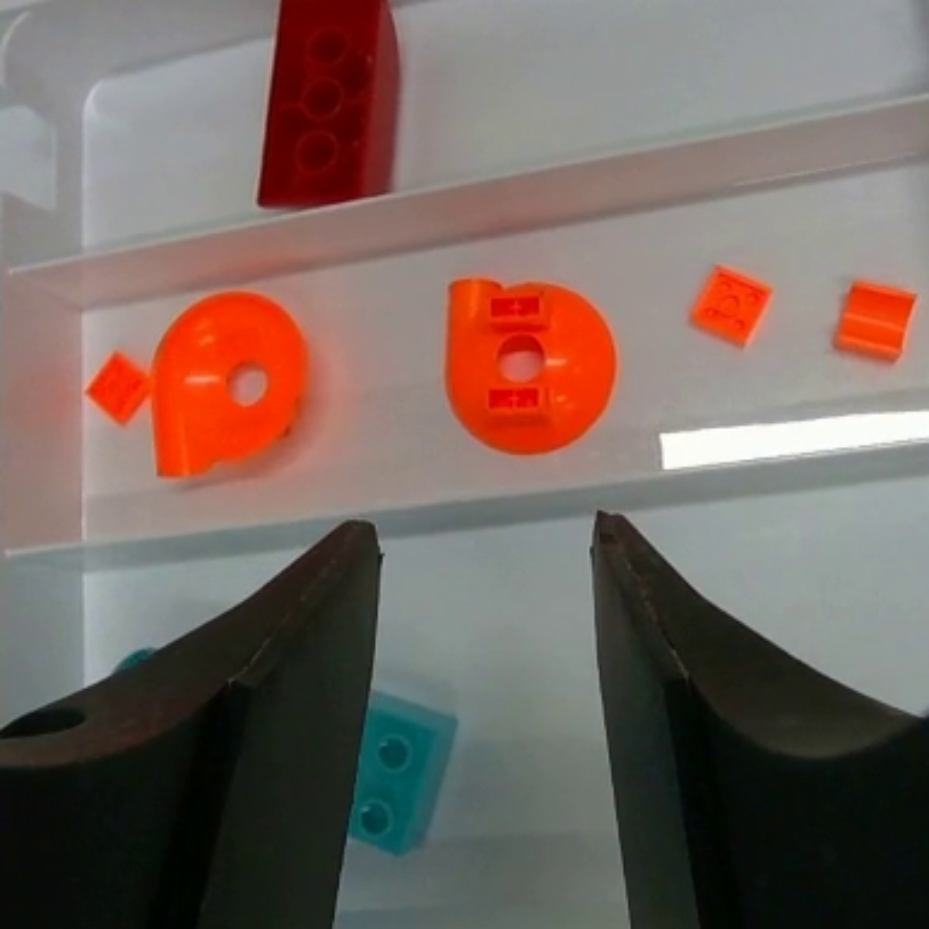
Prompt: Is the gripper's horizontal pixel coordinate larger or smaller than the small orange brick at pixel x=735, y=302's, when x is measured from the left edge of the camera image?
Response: smaller

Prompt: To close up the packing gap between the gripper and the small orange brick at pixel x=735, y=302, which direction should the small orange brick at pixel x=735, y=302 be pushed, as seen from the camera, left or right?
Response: left

